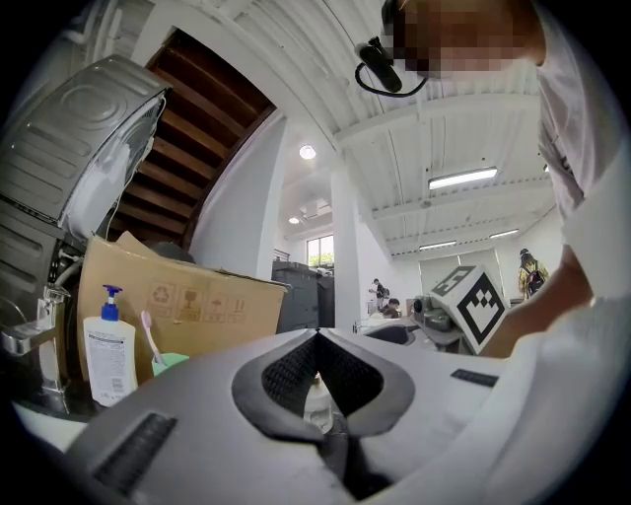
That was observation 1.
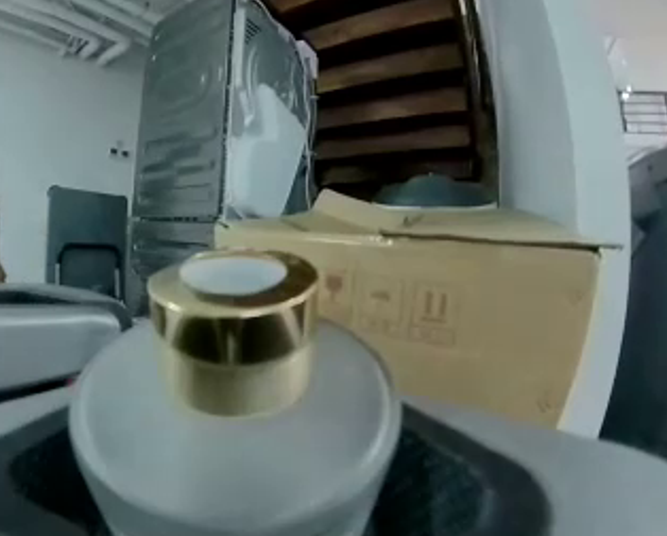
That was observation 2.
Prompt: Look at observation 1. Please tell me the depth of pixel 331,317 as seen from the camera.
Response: around 1.45 m

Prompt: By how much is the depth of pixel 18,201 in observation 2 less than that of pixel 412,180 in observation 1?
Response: 0.73 m

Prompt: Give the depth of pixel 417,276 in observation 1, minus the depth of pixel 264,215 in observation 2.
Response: 4.00 m

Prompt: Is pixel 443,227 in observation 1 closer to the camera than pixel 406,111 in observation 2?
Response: no

